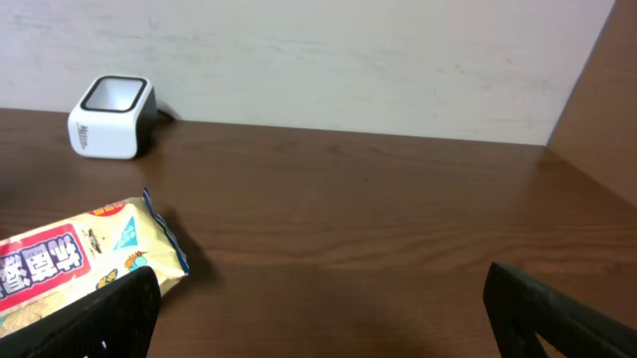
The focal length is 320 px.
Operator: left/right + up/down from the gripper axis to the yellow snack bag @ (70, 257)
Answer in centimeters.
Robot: Go 18 centimeters left and 8 centimeters down.
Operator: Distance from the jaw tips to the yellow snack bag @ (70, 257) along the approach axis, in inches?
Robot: About 4 inches along the axis.
